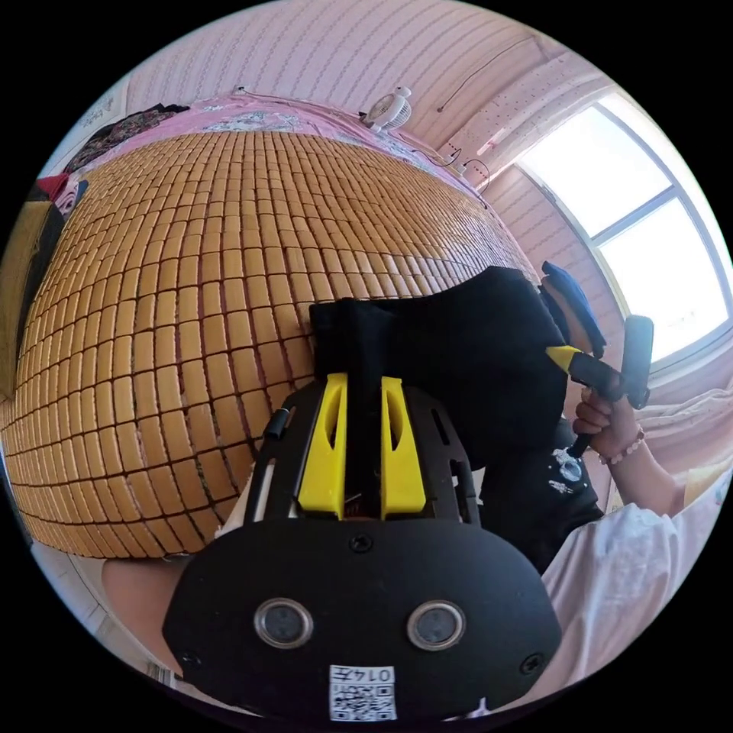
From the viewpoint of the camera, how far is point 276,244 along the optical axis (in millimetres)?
228

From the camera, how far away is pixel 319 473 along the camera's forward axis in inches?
2.70

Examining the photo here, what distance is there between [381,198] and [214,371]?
19.01 inches

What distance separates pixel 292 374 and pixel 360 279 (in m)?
0.16

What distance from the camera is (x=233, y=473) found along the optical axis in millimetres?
148

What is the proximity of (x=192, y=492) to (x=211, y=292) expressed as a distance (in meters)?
0.19

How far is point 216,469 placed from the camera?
0.14m

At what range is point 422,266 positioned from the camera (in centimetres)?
35.0

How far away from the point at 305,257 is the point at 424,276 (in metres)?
0.20

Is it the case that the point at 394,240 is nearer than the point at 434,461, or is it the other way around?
the point at 434,461

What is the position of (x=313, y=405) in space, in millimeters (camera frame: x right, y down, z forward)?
(-26, 14, 96)

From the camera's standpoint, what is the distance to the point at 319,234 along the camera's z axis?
10.55 inches

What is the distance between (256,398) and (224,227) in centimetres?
23.0

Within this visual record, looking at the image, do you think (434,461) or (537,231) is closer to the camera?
(434,461)

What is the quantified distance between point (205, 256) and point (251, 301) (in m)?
0.09

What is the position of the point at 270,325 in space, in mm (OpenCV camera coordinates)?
(-98, -49, 199)

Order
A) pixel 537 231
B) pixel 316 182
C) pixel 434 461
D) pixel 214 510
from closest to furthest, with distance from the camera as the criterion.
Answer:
pixel 434 461, pixel 214 510, pixel 316 182, pixel 537 231

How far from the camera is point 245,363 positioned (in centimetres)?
17.8

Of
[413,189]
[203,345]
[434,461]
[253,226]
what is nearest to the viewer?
[434,461]

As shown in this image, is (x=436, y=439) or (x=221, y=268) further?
(x=221, y=268)

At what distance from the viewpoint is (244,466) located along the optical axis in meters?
0.15

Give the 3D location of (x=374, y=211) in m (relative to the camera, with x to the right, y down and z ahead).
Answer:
(0.010, -0.323, 0.358)

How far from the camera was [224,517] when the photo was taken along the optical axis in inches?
5.25
